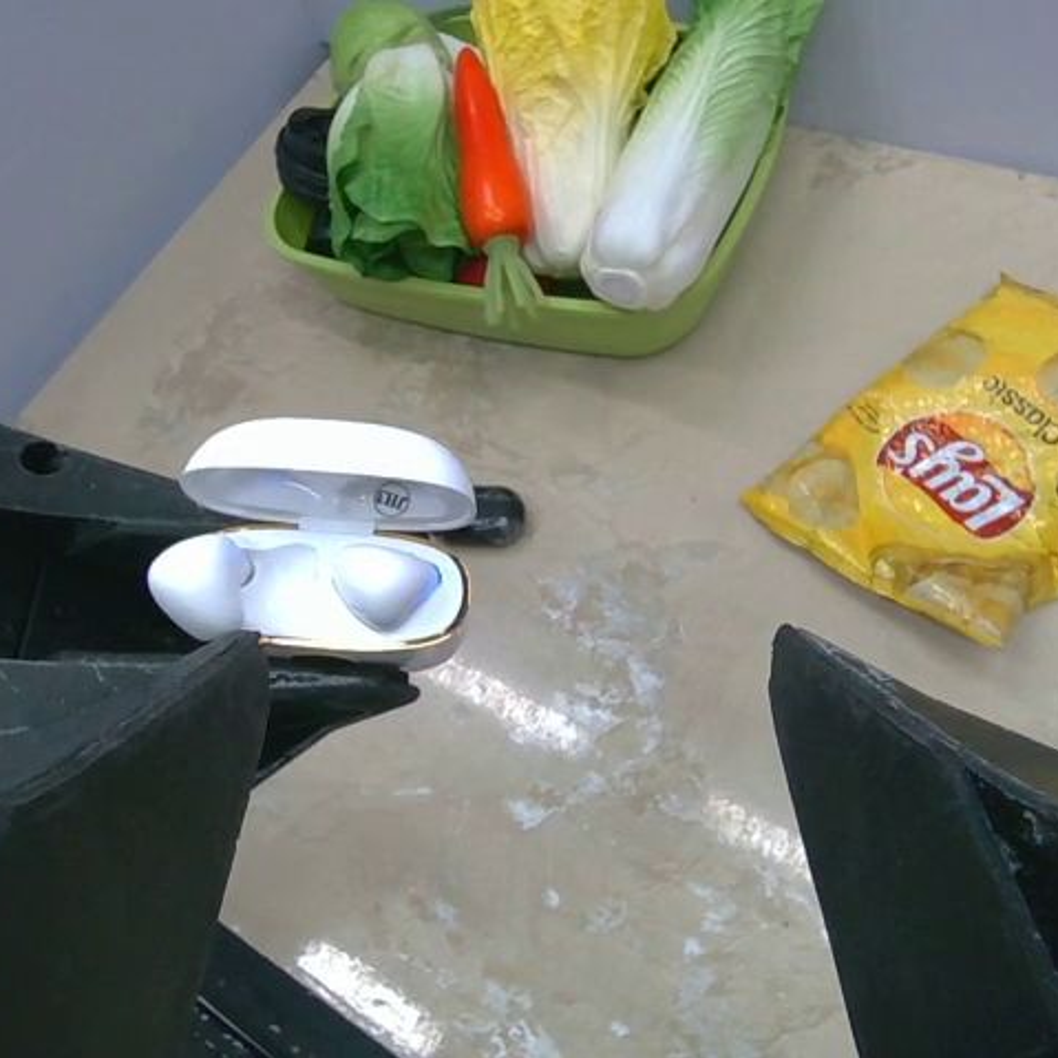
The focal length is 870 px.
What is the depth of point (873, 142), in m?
0.66
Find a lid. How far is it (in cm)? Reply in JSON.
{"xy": [308, 473], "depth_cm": 15.2}
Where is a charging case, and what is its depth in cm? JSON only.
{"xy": [321, 575], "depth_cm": 16.1}
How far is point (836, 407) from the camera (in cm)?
56.3
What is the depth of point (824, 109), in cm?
66.2
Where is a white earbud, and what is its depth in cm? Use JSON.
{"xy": [385, 584], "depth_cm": 15.5}
